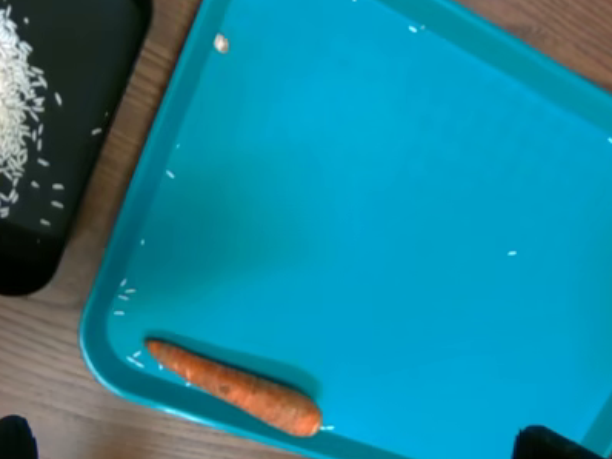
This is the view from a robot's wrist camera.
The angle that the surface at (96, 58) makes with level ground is 2 degrees.
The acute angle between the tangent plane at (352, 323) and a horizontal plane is 0 degrees.
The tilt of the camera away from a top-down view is 16 degrees.
